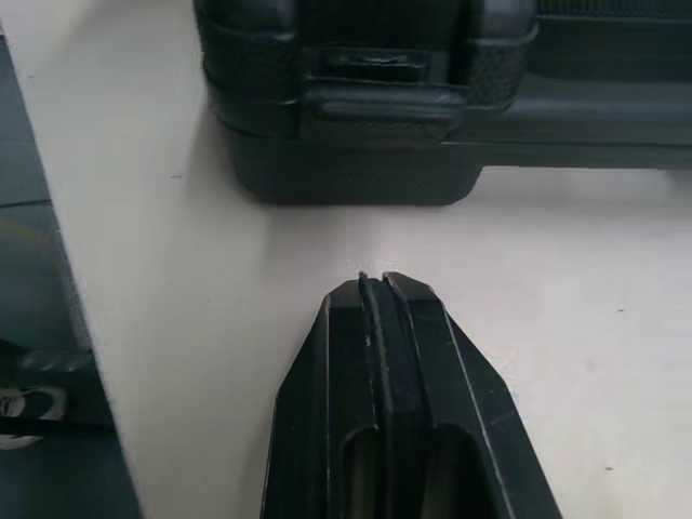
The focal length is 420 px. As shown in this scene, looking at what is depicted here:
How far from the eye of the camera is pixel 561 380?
9.9 cm

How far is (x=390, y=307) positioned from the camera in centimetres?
7.4

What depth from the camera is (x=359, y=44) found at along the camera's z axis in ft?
0.249

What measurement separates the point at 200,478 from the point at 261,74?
0.257ft

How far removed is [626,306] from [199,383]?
0.351ft

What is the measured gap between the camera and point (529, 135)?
0.299ft

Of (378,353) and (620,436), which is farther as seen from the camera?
(620,436)

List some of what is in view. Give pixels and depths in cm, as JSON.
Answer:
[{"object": "latch", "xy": [384, 81], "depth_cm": 7.7}]

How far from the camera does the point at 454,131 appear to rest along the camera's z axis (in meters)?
0.086

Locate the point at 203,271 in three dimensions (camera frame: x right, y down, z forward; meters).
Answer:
(-0.036, 0.003, 0.106)

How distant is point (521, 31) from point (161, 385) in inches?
3.93

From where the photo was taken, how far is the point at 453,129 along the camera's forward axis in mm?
83

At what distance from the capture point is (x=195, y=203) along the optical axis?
4.53 inches

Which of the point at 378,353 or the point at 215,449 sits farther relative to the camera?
the point at 215,449

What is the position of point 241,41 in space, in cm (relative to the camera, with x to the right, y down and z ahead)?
(-1.8, -3.8, 7.2)

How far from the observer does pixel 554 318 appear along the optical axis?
0.348ft

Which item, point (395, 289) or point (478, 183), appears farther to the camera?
point (478, 183)

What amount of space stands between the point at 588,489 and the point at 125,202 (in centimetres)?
13.2
